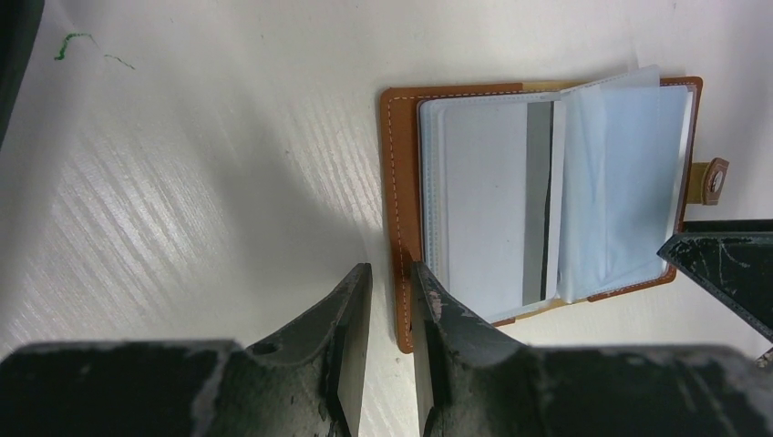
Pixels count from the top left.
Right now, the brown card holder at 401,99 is 6.2 cm from the gripper tips.
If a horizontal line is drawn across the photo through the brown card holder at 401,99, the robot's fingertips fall below it.
